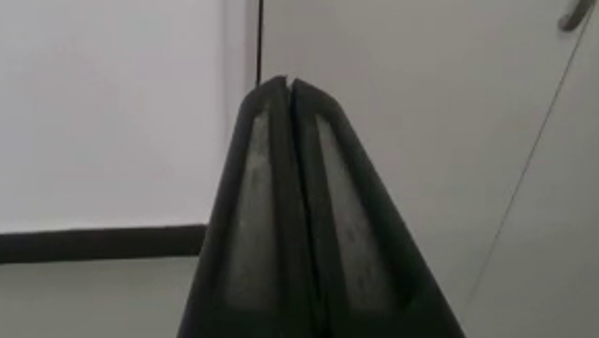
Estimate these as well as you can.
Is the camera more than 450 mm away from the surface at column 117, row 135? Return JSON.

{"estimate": true}

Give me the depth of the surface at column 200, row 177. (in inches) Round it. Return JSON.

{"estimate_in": 36}

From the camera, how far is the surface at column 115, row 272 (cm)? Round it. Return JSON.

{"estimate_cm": 99}

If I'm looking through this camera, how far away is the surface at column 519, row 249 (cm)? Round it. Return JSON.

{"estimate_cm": 69}

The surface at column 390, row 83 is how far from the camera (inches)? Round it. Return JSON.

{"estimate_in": 20}

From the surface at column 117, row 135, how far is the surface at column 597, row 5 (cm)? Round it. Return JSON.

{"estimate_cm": 57}

